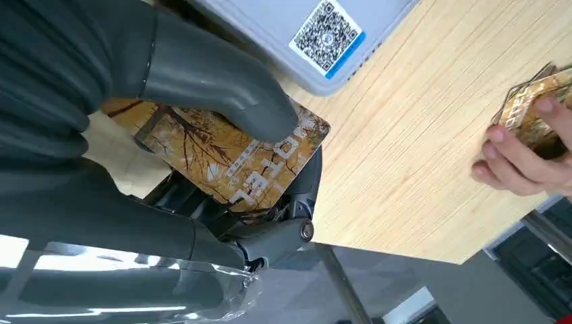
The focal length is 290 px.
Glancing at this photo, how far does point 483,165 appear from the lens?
0.272 m

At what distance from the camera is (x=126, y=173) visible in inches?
6.56

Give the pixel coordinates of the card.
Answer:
[230,158]

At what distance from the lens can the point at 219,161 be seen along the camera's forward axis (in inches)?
4.60

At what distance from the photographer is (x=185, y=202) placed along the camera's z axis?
132 millimetres

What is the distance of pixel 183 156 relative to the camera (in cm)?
11.4

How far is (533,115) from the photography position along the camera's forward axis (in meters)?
0.244

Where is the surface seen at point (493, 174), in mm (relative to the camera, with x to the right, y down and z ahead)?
(192, 10, 268)

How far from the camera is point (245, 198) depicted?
0.117m

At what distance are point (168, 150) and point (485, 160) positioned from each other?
0.286 m

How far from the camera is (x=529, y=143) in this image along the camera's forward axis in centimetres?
27.6

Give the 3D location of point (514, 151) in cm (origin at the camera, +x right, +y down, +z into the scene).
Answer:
(18.7, -1.0, 23.7)
